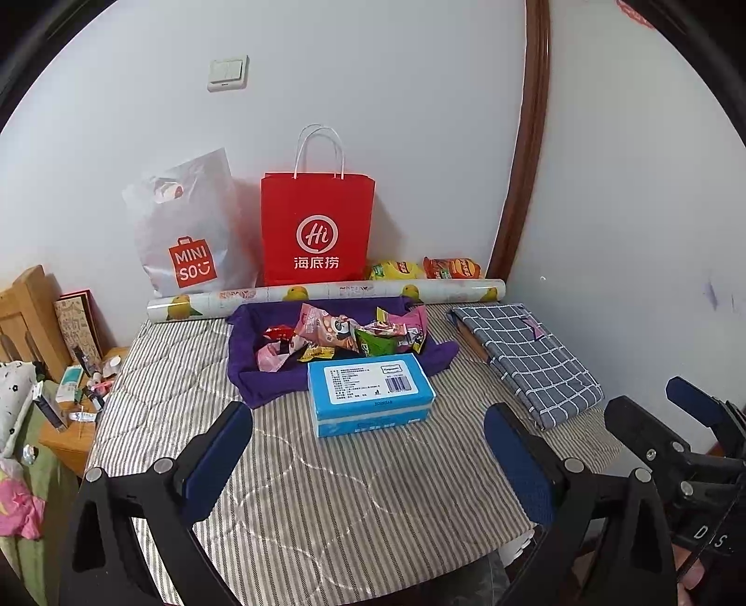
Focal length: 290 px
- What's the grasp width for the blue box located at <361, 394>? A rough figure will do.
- roughly 10 centimetres
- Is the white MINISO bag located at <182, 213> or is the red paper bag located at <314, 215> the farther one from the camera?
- the red paper bag
